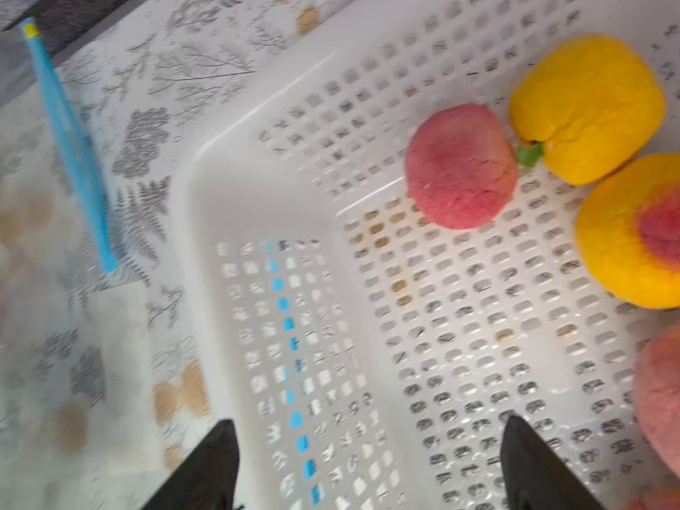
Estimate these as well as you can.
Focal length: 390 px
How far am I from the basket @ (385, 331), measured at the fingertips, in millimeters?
161 mm
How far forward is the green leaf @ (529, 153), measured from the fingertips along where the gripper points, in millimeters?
133 mm
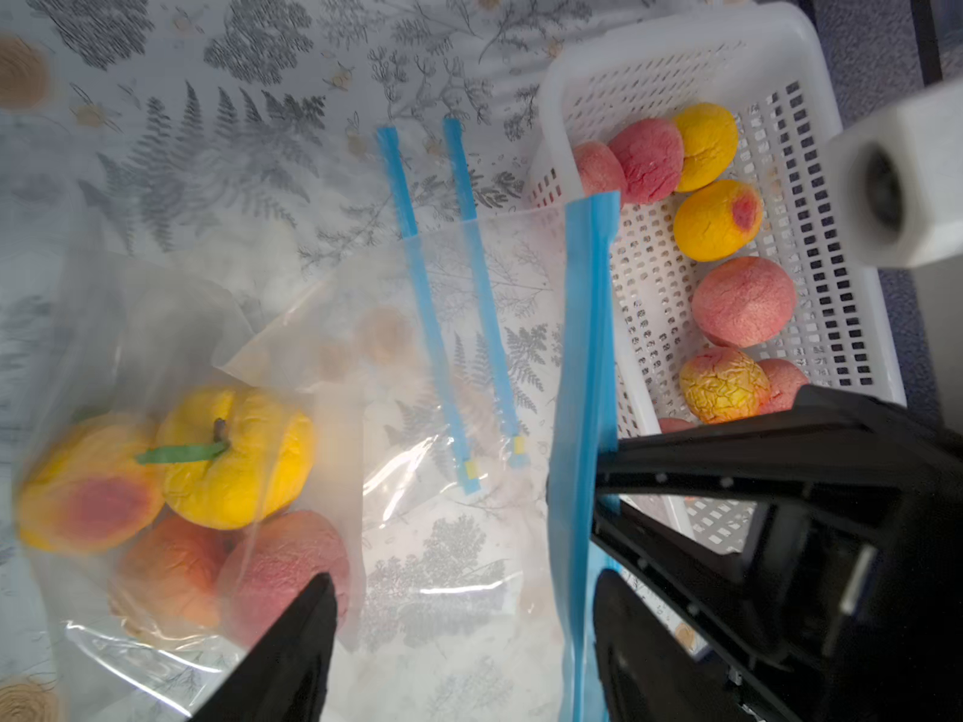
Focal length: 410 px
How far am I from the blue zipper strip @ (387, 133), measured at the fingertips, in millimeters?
296 mm
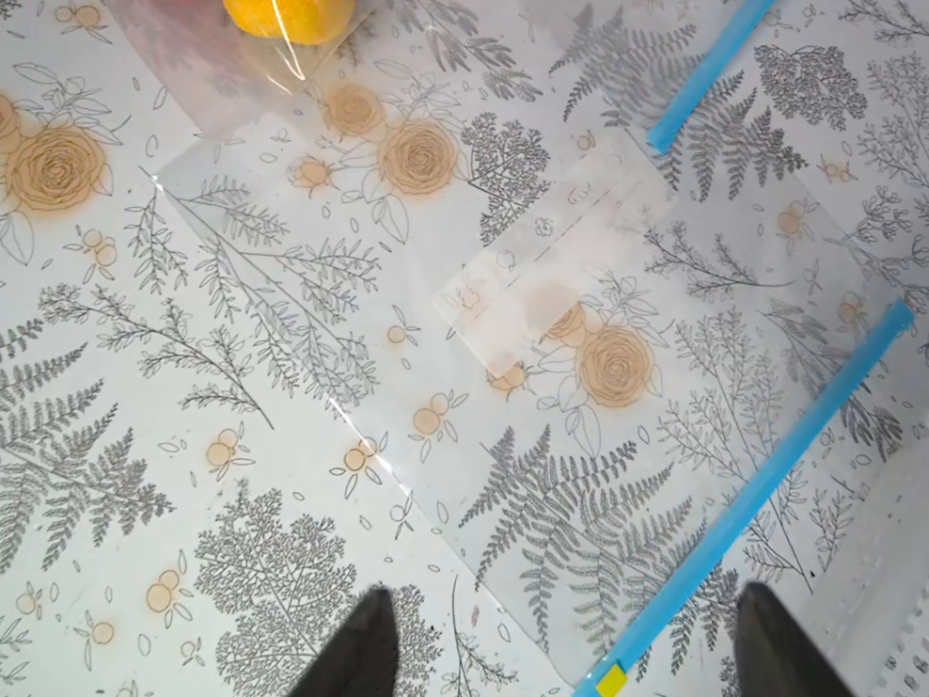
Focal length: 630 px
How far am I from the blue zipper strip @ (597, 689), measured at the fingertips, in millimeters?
240 mm
